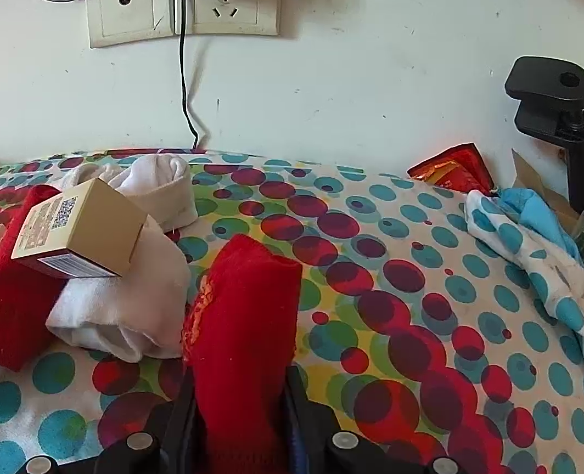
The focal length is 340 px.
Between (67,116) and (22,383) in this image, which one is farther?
(67,116)

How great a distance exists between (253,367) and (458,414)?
0.110m

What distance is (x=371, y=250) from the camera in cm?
21.8

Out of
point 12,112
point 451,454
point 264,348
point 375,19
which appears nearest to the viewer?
point 264,348

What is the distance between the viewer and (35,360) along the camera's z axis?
124 millimetres

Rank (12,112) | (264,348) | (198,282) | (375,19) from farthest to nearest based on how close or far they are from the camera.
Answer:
(12,112), (375,19), (198,282), (264,348)

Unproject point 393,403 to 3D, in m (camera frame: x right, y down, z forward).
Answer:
(0.048, 0.072, 0.134)

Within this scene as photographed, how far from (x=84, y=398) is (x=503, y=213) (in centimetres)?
29.7

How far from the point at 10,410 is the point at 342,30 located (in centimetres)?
33.6

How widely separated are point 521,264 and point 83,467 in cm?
27.9

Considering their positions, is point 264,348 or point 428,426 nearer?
point 264,348

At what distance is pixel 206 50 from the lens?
0.253 m

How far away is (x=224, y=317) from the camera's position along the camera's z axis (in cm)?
9.6

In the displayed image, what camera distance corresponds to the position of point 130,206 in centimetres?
11.5

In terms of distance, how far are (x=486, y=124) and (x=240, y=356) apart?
31.4 cm

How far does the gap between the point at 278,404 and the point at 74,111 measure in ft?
1.116

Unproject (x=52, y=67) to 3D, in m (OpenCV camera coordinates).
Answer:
(-0.227, -0.185, 0.246)

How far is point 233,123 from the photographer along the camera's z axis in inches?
11.65

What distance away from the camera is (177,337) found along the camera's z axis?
134 mm

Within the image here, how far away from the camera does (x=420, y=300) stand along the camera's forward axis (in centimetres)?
18.7

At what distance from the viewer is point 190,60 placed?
258 mm

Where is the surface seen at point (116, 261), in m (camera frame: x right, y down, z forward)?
(-0.062, 0.007, 0.109)

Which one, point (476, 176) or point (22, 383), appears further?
point (476, 176)
